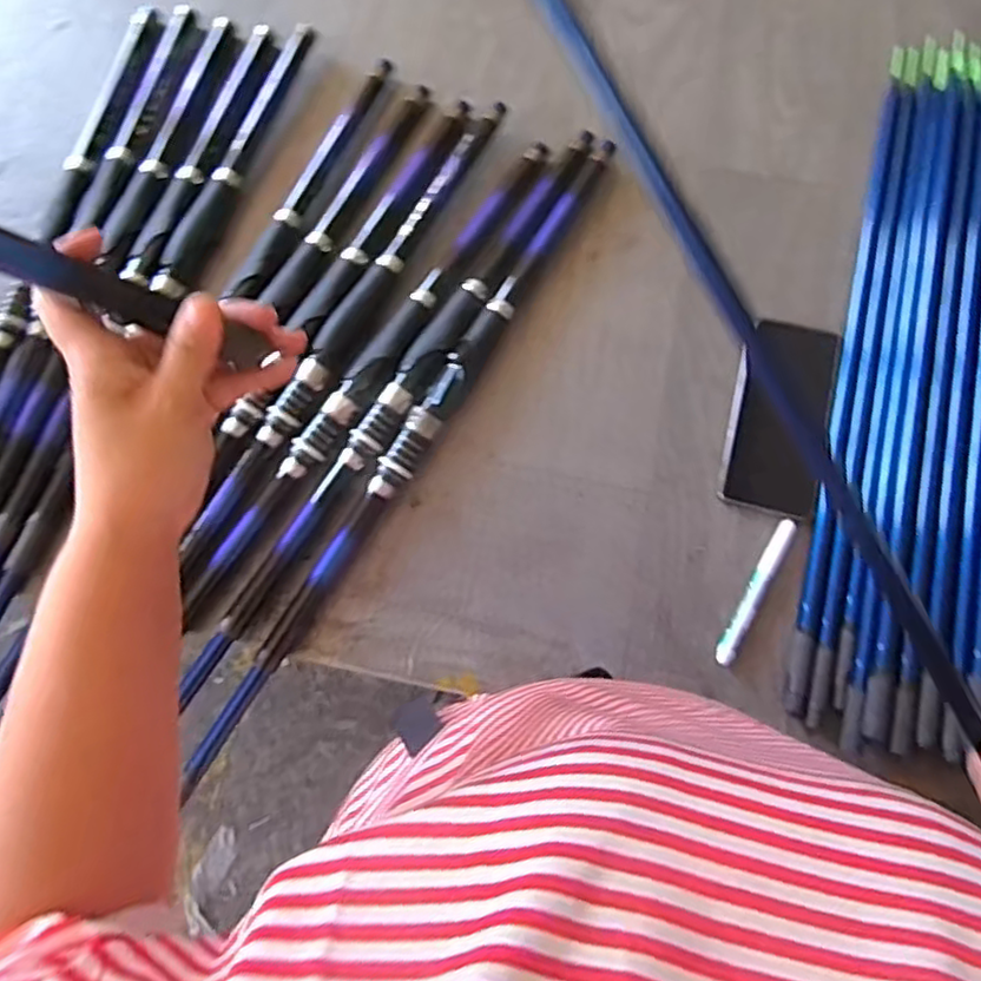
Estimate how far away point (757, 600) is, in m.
0.575
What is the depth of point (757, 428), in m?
0.609
